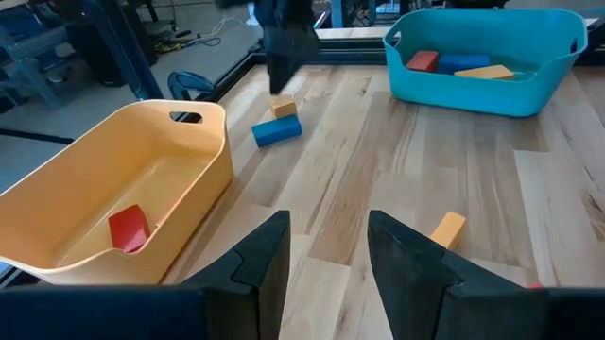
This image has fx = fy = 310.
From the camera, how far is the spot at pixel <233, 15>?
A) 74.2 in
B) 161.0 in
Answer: B
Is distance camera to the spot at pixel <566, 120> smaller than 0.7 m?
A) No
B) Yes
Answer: B
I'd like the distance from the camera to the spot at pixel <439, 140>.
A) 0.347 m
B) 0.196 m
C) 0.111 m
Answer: A
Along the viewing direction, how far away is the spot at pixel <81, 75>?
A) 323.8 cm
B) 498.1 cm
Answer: A
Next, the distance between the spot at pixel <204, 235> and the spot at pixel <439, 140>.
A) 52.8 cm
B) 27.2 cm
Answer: B
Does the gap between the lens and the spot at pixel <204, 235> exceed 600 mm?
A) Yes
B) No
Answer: B
